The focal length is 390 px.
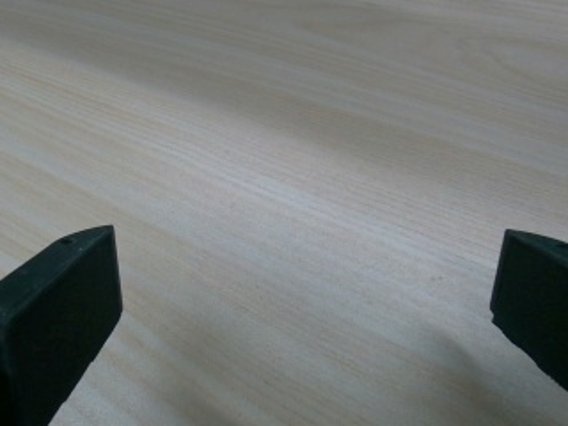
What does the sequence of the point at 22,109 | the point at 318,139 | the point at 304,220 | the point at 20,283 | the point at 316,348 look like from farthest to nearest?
the point at 22,109, the point at 318,139, the point at 304,220, the point at 316,348, the point at 20,283

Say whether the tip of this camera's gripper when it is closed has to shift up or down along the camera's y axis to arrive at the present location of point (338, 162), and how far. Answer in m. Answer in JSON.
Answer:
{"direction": "up", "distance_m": 0.025}

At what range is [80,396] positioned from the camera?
102 millimetres

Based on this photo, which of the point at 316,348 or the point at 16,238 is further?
the point at 16,238

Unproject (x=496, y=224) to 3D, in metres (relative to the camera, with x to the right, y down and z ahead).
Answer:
(0.069, 0.004, 0.128)

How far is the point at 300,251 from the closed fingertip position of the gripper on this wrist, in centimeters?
1.4

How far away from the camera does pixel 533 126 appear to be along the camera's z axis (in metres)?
0.152

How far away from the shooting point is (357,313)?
0.370 ft

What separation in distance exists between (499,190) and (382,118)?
0.170 feet

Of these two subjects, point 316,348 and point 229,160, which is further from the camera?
point 229,160

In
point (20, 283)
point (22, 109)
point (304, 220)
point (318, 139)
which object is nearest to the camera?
point (20, 283)

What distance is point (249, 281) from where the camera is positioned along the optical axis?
0.393 ft

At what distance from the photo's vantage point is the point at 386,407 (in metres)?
0.098

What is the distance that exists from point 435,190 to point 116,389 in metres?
0.118

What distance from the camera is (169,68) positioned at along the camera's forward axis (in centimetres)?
18.6

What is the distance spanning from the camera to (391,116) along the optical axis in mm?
159

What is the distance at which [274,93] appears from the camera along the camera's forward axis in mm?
171

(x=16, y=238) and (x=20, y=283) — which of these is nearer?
(x=20, y=283)

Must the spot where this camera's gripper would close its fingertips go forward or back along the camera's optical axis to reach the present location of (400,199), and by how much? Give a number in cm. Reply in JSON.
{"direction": "forward", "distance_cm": 2.3}

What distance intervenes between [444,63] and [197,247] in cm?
13.9

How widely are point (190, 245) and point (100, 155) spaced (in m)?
0.062

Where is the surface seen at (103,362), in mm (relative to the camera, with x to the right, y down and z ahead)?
(-51, 42, 107)

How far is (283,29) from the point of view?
0.200 meters

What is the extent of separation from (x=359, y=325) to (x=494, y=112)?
10.7 cm

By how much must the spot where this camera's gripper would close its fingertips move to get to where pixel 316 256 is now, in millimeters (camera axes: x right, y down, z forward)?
(6, 7, 11)

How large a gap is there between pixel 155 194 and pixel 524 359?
12.6cm

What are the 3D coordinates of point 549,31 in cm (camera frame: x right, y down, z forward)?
(12.7, -8.7, 18.8)
